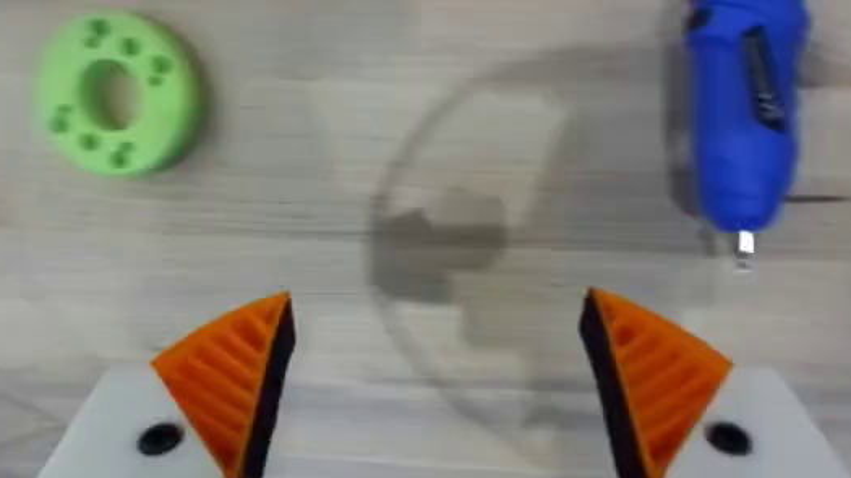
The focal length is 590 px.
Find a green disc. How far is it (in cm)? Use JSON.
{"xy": [109, 39], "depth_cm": 32.0}
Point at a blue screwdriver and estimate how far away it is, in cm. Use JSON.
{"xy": [748, 33], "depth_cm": 27.0}
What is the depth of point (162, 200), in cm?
35.9
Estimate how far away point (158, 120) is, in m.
0.327
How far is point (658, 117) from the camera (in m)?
0.322
